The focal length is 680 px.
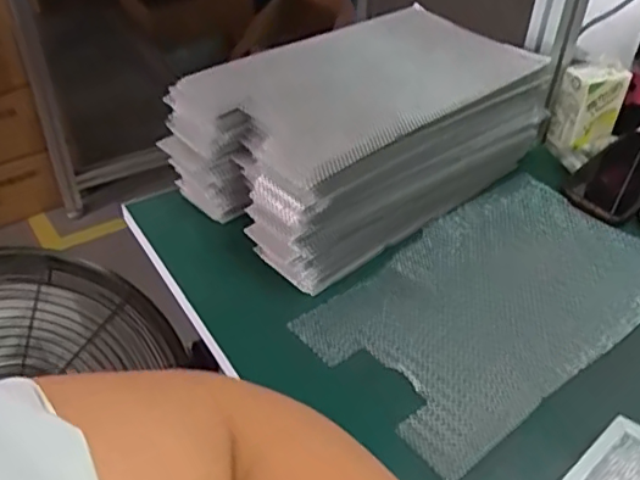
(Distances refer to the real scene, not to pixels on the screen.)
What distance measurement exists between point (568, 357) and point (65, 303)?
641 mm

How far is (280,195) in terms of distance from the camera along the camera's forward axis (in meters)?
0.591

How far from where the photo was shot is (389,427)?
1.728 feet

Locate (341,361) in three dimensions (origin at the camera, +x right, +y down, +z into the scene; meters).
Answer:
(0.019, 0.103, 0.573)

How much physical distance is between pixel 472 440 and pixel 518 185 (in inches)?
12.72

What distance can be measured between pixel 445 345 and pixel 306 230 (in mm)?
155

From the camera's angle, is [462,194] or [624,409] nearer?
[624,409]

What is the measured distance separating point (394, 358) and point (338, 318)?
6.5 cm

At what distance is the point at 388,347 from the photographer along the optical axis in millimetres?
580

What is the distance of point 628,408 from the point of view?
1.729ft

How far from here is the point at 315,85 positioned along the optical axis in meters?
0.669

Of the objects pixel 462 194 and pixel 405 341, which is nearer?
pixel 405 341

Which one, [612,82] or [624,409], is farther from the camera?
[612,82]

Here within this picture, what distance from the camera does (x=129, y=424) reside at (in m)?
0.258

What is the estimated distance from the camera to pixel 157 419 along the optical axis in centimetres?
26.3

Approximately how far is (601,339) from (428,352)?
5.76 inches

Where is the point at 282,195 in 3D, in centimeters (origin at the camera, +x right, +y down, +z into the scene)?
(-3.2, -3.8, 59.0)

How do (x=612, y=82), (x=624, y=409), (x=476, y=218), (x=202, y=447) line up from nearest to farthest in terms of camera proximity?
(x=202, y=447) < (x=624, y=409) < (x=476, y=218) < (x=612, y=82)

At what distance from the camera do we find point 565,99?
2.622 feet

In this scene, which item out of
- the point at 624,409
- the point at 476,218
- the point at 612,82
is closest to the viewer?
the point at 624,409

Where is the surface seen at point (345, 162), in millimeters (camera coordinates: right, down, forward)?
(22, -66, 578)

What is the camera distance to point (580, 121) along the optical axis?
78.6cm

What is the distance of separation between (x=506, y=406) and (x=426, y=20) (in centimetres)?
49.4
